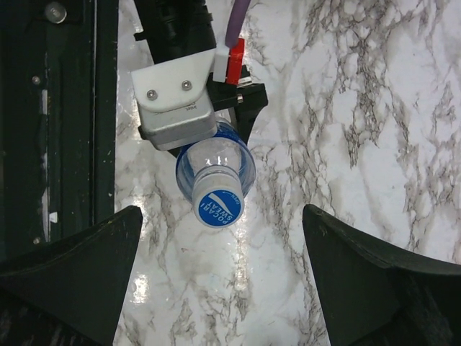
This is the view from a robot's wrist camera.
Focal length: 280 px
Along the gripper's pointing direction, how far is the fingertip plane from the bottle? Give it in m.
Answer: 0.038
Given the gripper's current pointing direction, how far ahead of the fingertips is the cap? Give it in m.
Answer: 0.009
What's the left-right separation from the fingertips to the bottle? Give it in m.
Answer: left: 0.005
